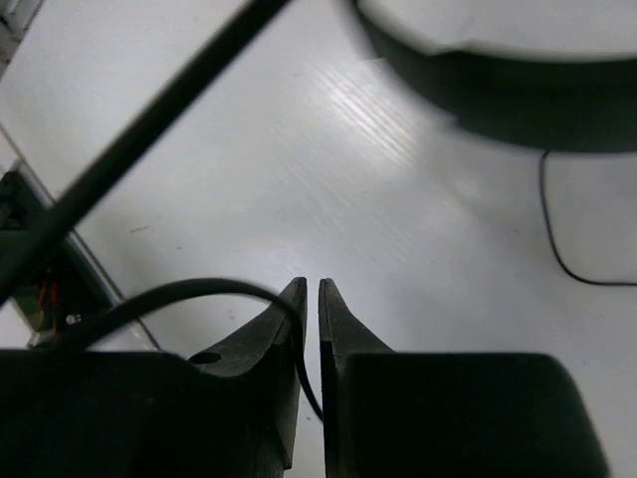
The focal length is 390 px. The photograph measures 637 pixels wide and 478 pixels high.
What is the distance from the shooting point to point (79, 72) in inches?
15.85

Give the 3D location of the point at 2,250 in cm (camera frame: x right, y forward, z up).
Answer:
(-30.1, 35.8, -1.3)

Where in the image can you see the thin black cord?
(204, 289)

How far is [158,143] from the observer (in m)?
0.369

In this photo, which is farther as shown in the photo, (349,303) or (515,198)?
(515,198)

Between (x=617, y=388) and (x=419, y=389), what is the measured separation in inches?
11.61

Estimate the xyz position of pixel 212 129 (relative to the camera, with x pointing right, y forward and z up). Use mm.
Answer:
(-103, 349, 95)

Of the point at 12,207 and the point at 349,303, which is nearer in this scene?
the point at 349,303

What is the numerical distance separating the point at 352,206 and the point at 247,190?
0.096 m

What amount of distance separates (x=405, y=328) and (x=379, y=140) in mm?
144

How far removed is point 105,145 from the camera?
0.392 metres

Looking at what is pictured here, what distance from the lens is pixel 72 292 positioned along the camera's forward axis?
400 mm

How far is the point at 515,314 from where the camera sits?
10.63 inches

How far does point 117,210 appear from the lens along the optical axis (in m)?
0.389

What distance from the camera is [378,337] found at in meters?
0.088

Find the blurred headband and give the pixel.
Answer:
(149,118)

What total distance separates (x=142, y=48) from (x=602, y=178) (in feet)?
1.324

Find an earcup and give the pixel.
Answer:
(498,92)

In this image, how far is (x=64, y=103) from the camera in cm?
41.1

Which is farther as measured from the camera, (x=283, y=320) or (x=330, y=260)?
(x=330, y=260)
